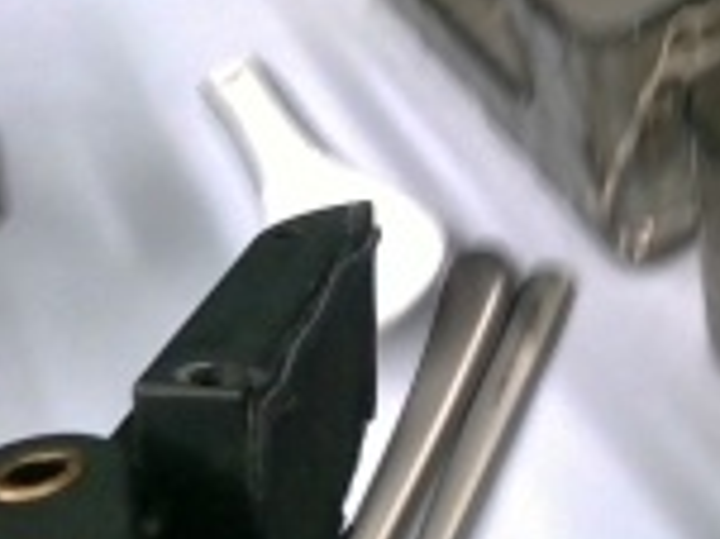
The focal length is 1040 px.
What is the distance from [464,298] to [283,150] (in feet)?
0.258

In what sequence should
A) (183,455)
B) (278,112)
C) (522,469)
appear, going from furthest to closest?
1. (278,112)
2. (522,469)
3. (183,455)

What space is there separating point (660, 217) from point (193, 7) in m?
0.197

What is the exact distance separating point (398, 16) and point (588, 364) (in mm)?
139

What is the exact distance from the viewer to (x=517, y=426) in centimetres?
22.7

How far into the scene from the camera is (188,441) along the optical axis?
7.0 centimetres

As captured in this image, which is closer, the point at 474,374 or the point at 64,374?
the point at 474,374

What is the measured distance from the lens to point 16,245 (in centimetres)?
31.5

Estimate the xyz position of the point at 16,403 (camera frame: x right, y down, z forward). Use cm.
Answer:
(-8.3, 3.2, 27.9)

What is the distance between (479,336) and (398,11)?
0.122 meters

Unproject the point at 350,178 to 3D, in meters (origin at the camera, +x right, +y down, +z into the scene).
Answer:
(-0.002, -0.025, 0.285)

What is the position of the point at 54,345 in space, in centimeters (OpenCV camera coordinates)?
(-7.7, 1.9, 28.7)

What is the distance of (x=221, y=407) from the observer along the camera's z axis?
68 mm

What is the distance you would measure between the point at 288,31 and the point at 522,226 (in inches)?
4.71

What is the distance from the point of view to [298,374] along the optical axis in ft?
0.245

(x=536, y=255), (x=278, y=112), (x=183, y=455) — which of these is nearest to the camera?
(x=183, y=455)

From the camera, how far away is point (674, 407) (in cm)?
21.7

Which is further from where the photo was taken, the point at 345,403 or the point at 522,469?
the point at 522,469

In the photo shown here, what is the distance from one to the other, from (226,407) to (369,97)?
0.810 ft

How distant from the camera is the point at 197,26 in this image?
35.5 centimetres

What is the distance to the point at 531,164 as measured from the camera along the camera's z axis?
27.2 centimetres

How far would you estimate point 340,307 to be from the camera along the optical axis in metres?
0.086

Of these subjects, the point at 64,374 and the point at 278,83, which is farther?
the point at 278,83
